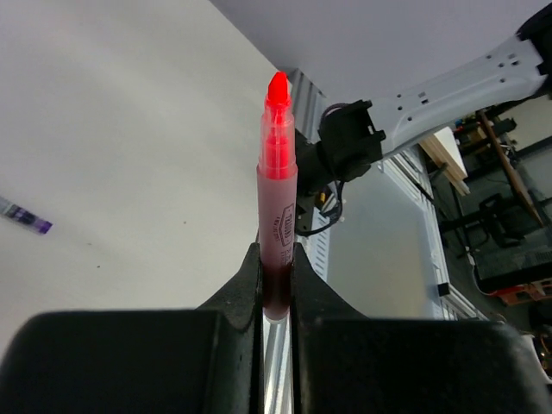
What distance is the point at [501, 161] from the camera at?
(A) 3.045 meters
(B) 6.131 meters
A
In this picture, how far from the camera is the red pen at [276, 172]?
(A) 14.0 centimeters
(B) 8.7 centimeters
B
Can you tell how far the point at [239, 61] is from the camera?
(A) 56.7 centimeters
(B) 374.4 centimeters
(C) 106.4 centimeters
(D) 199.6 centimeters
A
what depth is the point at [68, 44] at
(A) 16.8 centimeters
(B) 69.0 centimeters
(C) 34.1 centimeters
C
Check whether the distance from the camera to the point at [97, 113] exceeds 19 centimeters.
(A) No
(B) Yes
B
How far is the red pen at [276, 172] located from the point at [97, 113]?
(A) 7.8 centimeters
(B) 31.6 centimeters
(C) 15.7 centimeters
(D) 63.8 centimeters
B
